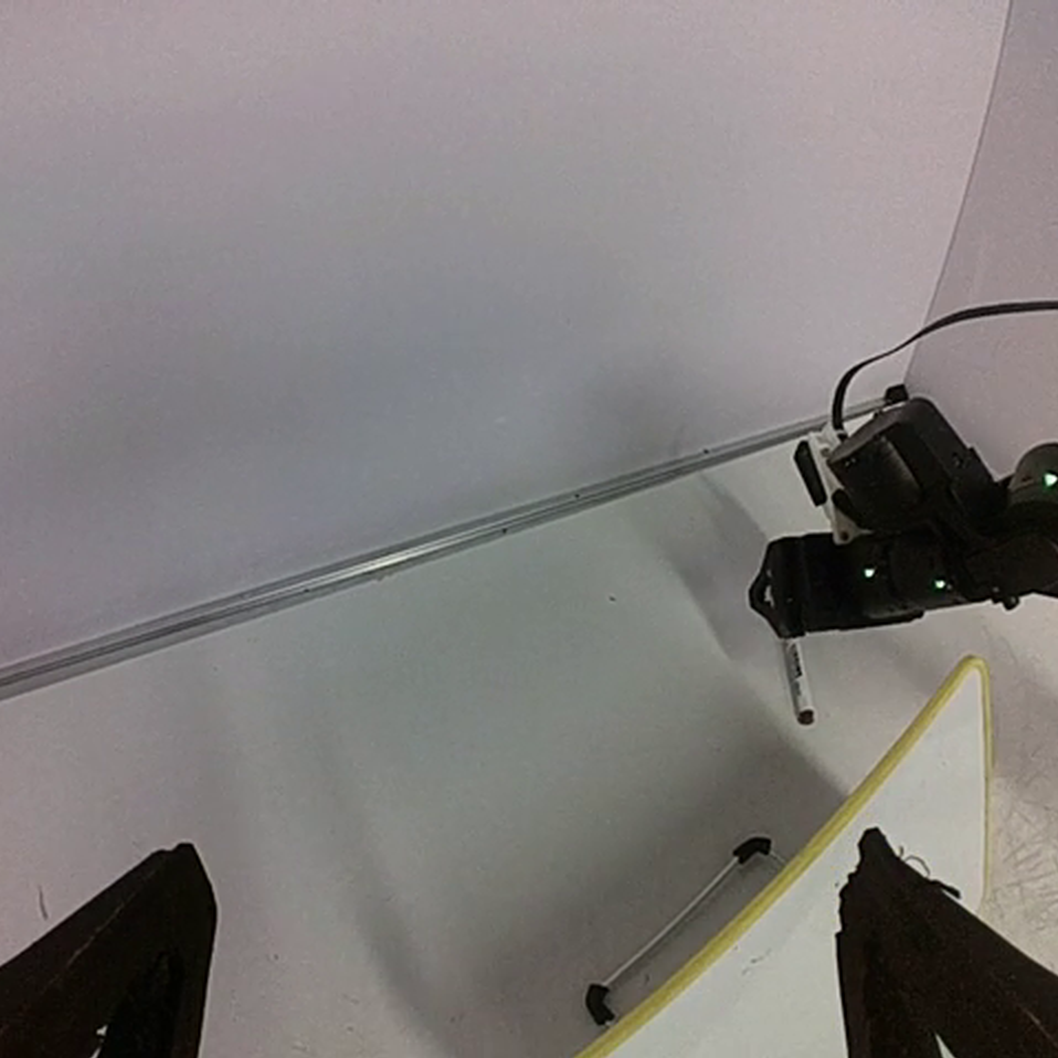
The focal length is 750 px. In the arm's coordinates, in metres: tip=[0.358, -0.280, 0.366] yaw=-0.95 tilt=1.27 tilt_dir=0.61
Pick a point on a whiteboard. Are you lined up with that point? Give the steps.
Whiteboard: at (756, 995)
Where the gripper would land if lowered vertically: below the image
Error right in the image ~ 0.100 m
Error up in the image ~ 0.021 m
Image right, in the arm's axes = (cos(yaw), sin(yaw)) = (cos(-0.95), sin(-0.95)) = (0.582, -0.813)
Image up, in the arm's axes = (-sin(yaw), cos(yaw)) = (0.813, 0.582)
Move = error right * image right + error up * image up = 0.100 * (0.582, -0.813) + 0.021 * (0.813, 0.582) = (0.075, -0.069) m
Goal = tip + move = (0.358, -0.280) + (0.075, -0.069) = (0.433, -0.349) m
Distance to move = sqrt(0.075**2 + (-0.069)**2) = 0.102 m
Lined up (within 0.02 m)? 0.102 >= 0.02, so no
